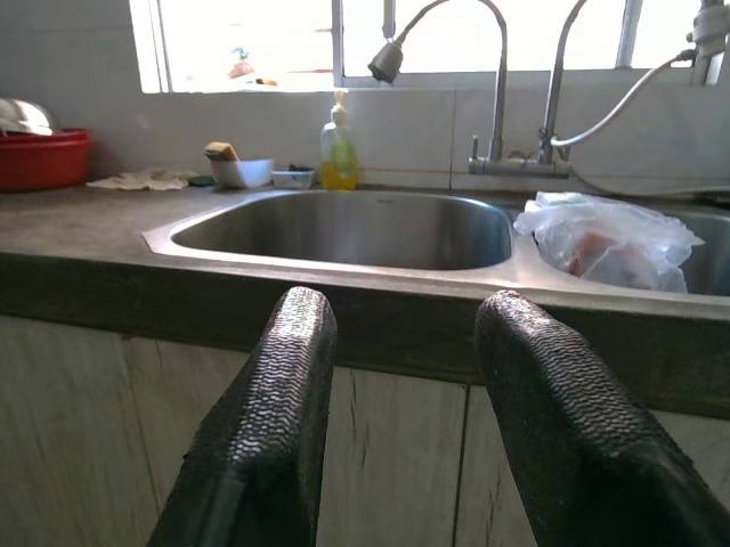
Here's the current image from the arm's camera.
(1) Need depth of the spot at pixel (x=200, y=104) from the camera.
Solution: Looks like 1.018 meters.
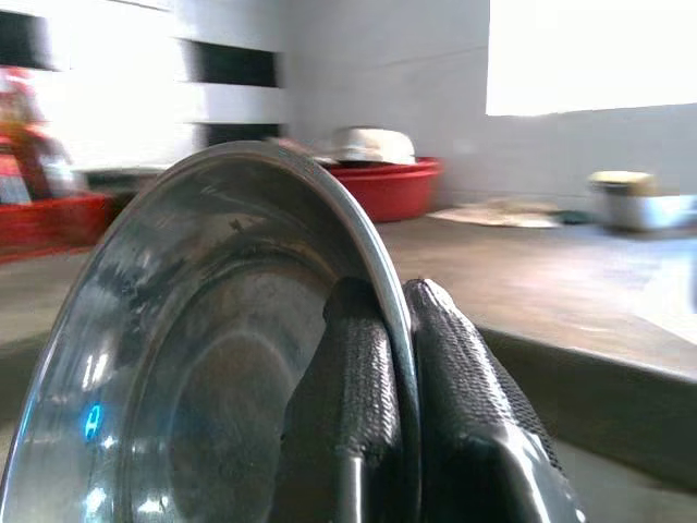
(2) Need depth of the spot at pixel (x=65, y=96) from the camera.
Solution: Looks like 0.890 meters.
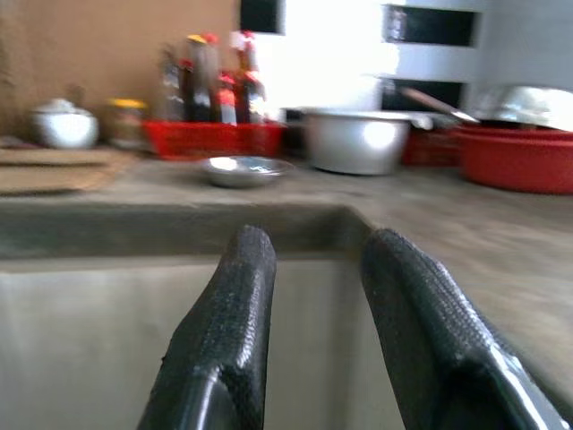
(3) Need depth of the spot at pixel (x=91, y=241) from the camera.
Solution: Looks like 0.499 meters.
